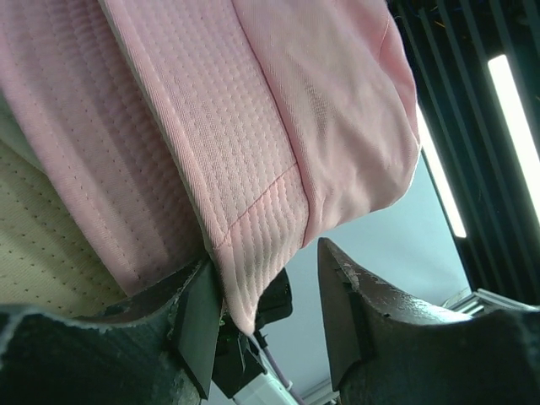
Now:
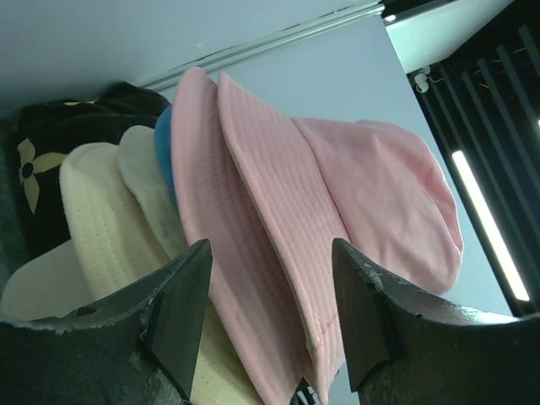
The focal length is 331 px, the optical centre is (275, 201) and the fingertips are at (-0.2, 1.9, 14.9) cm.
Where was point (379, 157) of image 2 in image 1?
[321, 3]
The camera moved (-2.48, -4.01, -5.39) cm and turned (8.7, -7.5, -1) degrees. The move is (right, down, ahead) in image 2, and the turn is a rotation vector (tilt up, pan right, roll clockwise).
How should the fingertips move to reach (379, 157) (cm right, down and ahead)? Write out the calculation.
In image 1: (321, 3)
Lens distortion: small
Corrected for the turn = (321, 3) rotated by (-8.7, 7.5, 1) degrees = (364, 63)
Parallax in y = 63 - 157 = -94 px
Pixels from centre = 63 - 201 = -138 px
Depth = (focal length * move down - pixels from centre * move ahead) / parallax = (331 * (-4.01) - (-138) * (-5.39)) / (-94) = (-1327.31 - 743.82) / (-94) = -2071.13 / (-94) = 22.0 cm
Right of the camera = (x - centre x) * depth / focal length = (379 - 275) * 22.0 / 331 = 6.9 cm
Down from the camera = (y - centre y) * depth / focal length = (157 - 201) * 22.0 / 331 = -2.9 cm
Offset = (right, down, depth) - fingertips = (6.9, -2.9, 22.0) - (-0.2, 1.9, 14.9) = (7.1, -4.8, 7.1) cm
Between the fingers? no
